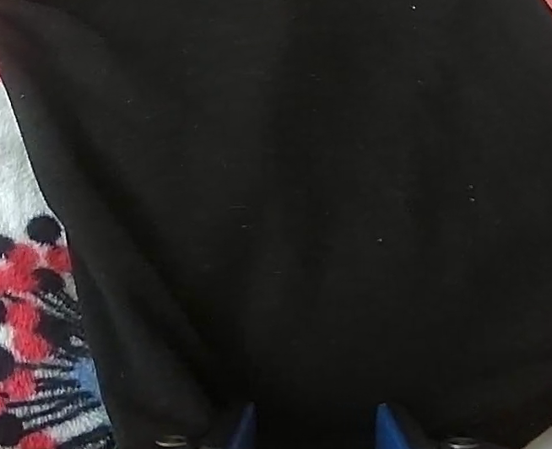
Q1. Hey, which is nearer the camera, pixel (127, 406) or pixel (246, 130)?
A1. Pixel (127, 406), by the look of it.

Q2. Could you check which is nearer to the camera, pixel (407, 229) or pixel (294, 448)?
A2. The nearer one is pixel (294, 448).

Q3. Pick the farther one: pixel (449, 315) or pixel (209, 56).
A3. Pixel (209, 56) is more distant.

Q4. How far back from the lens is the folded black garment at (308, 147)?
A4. The depth is 0.181 meters.

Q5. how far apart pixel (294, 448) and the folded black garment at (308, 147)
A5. Somewhere around 0.085 meters.

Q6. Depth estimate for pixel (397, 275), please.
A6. Depth: 0.165 meters.

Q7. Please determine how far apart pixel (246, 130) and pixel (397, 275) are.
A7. About 0.060 meters apart.

